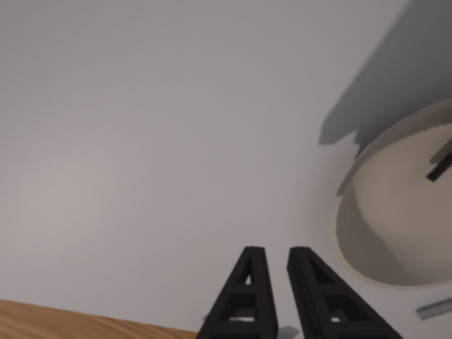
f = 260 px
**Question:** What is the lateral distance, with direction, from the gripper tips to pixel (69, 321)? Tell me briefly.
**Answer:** 0.118 m to the left, approximately.

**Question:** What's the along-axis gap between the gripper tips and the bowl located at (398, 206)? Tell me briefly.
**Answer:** It's 0.041 m.

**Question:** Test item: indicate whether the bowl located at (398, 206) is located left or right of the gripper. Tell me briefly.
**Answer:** That's right.

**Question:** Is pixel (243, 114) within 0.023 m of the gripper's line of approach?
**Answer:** no

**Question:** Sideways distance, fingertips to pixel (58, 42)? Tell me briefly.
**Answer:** 0.079 m to the left or so.

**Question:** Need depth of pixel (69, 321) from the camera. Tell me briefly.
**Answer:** 0.166 m, roughly.

